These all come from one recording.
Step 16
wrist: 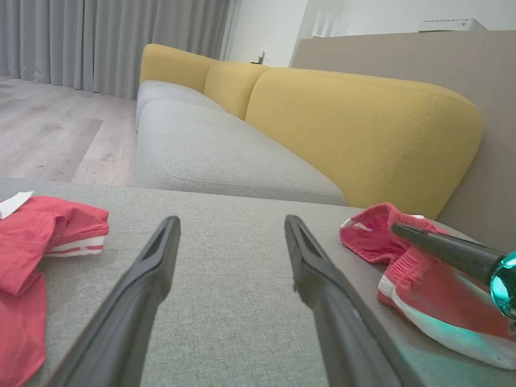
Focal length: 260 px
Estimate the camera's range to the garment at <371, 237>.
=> 1.1 feet
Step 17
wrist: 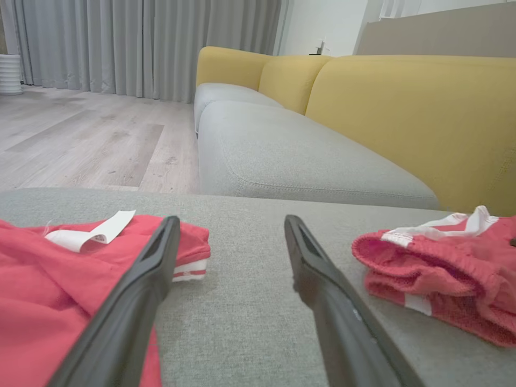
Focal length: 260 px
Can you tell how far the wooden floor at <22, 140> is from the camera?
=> 4.4 feet
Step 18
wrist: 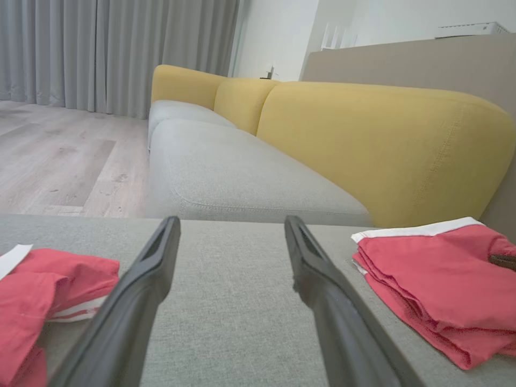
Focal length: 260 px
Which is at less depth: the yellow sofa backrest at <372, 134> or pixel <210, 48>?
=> the yellow sofa backrest at <372, 134>
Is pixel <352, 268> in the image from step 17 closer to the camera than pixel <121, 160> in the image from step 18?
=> yes
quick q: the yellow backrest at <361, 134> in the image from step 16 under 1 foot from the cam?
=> no
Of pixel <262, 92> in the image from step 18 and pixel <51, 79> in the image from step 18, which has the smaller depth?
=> pixel <262, 92> in the image from step 18
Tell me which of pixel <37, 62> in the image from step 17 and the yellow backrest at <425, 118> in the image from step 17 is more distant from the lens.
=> pixel <37, 62> in the image from step 17
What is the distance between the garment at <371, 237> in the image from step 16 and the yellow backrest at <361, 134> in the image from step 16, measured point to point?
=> 1.9 feet
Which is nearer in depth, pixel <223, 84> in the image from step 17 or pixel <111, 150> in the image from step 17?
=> pixel <111, 150> in the image from step 17
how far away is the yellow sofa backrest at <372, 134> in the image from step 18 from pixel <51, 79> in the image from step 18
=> 11.3 feet
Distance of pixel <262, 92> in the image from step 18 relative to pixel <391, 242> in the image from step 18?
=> 4.8 feet
